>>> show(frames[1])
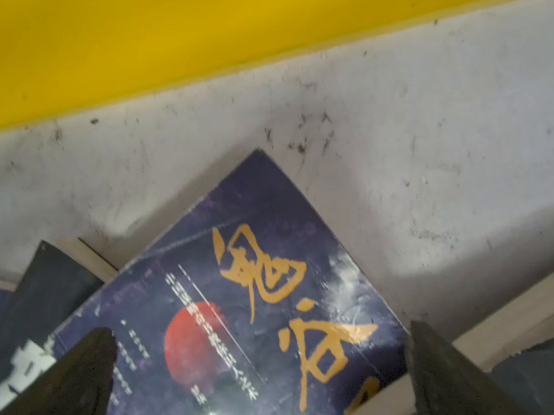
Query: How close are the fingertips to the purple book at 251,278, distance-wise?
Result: about 56 millimeters
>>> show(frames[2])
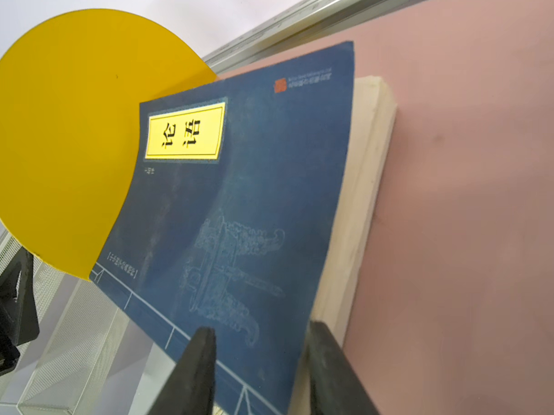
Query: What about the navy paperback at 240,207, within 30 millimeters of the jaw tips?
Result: no
